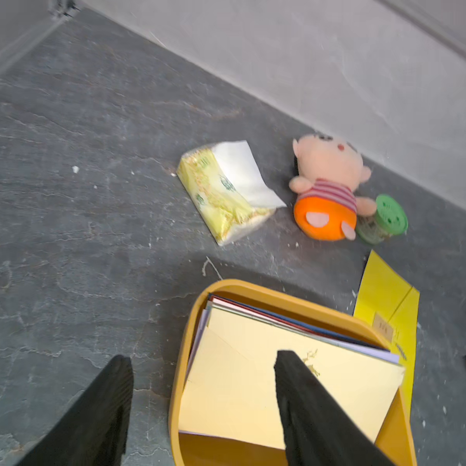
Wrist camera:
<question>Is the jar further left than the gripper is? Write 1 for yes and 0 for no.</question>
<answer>0</answer>
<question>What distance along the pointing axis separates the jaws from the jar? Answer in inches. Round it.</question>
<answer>13 inches</answer>
